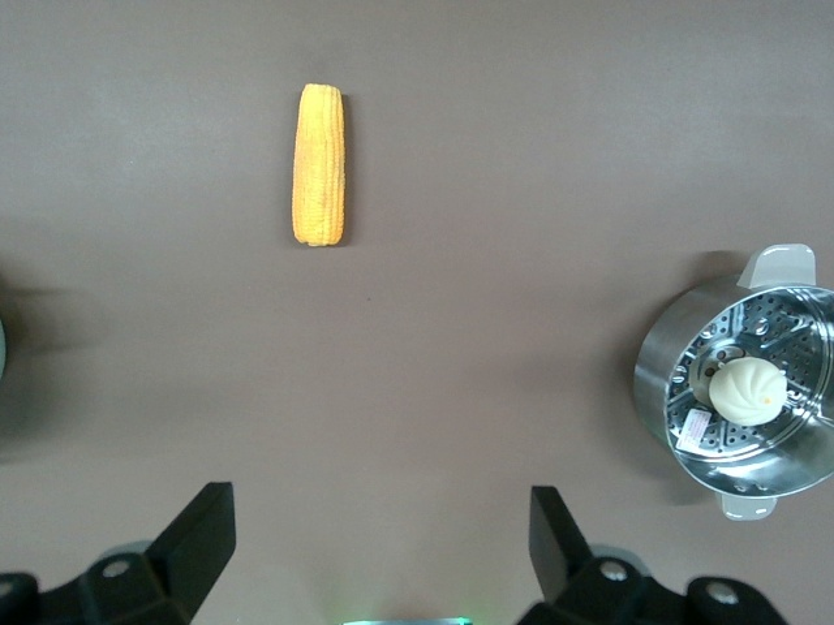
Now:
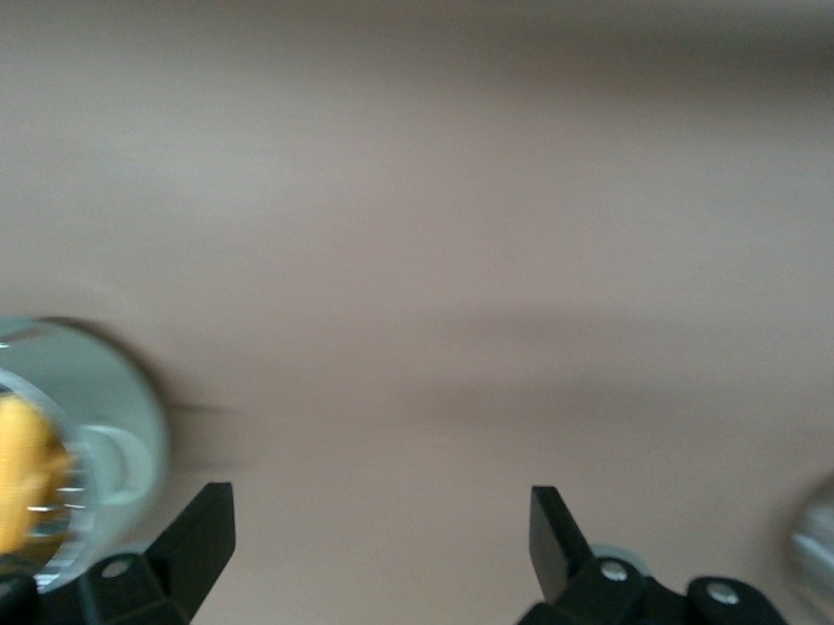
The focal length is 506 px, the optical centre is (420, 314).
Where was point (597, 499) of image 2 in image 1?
[425, 348]
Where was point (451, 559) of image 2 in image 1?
[295, 419]
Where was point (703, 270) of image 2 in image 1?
[494, 104]
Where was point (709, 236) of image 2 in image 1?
[495, 68]
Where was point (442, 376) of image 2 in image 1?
[252, 240]
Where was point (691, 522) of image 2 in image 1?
[521, 364]
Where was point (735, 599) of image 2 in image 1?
on the gripper
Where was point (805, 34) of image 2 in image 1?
out of view
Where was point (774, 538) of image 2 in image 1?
[605, 372]
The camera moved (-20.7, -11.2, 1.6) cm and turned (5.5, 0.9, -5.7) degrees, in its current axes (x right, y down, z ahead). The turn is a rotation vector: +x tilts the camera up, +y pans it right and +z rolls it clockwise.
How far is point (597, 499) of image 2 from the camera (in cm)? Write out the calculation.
Same point in image 1: (425, 348)
Lens distortion: small
With the camera's turn undone = (425, 348) rotated by (-5.5, -0.9, 5.7) degrees = (411, 397)
Parallax in x = 411 - 597 = -186 px
Pixels from centre = 411 - 420 = -9 px
Depth = (focal length * move right - pixels from centre * move ahead) / parallax = (506 * (-20.7) - (-9) * 1.6) / (-186) = (-10474.2 - (-14.4)) / (-186) = -10459.8 / (-186) = 56.2 cm
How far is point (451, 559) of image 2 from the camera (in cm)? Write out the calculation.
Same point in image 1: (295, 419)
Lens distortion: small
With the camera's turn undone = (295, 419) rotated by (-5.5, -0.9, 5.7) degrees = (271, 457)
Parallax in x = 271 - 451 = -180 px
Pixels from centre = 271 - 420 = -149 px
Depth = (focal length * move right - pixels from centre * move ahead) / parallax = (506 * (-20.7) - (-149) * 1.6) / (-180) = (-10474.2 - (-238.4)) / (-180) = -10235.8 / (-180) = 56.9 cm
